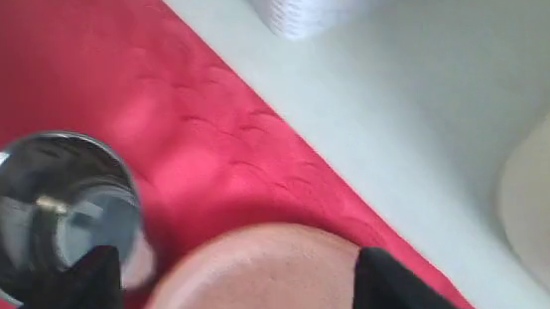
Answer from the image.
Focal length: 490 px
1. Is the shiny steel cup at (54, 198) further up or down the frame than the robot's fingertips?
up
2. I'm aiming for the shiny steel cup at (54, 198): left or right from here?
left
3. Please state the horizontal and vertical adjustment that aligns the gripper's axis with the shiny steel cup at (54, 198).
0.09 meters to the left, 0.03 meters down
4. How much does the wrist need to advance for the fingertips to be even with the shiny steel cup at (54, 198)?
about 0.11 meters
